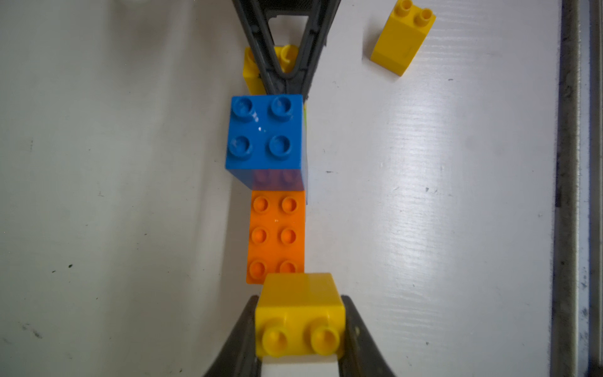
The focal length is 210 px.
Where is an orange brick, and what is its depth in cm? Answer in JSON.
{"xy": [277, 219], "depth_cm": 12.5}
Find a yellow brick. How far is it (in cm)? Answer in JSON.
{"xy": [300, 310], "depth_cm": 7.4}
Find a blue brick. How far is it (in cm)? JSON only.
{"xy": [267, 159], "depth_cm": 9.5}
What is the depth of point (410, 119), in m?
0.180
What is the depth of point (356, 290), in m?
0.173
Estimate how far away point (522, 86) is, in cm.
17.7
